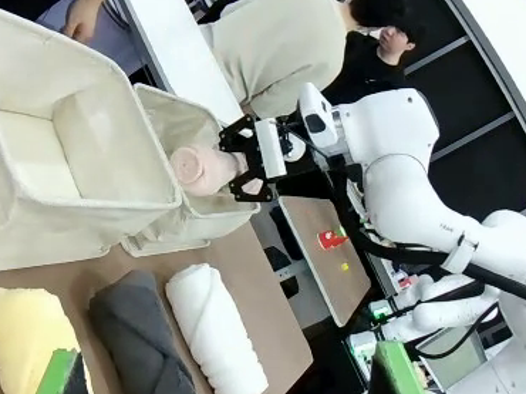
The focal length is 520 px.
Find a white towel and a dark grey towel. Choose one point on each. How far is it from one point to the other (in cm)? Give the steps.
White towel: pixel (216, 333), depth ≈ 69.0 cm
Dark grey towel: pixel (148, 357), depth ≈ 52.4 cm
Gap across the image ≈ 7.1 cm
Depth gap = 69.0 - 52.4 = 16.6 cm
Straight-line distance = √(gap across the image² + depth gap²) = √(7.1² + 16.6²) = 18.1 cm
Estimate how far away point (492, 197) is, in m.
4.031
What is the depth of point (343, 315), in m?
2.080
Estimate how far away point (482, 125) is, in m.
3.982
